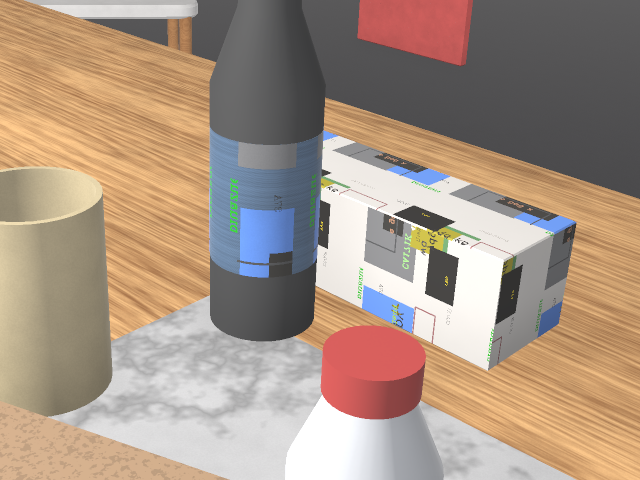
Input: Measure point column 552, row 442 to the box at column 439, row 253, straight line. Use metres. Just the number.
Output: 0.114
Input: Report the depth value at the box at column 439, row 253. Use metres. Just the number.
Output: 0.522
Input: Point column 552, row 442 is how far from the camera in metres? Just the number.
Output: 0.471
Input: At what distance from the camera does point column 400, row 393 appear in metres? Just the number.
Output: 0.275
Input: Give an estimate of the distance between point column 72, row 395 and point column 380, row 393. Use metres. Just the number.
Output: 0.242
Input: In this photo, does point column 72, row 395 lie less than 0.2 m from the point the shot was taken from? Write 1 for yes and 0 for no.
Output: 0
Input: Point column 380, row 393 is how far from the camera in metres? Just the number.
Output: 0.273
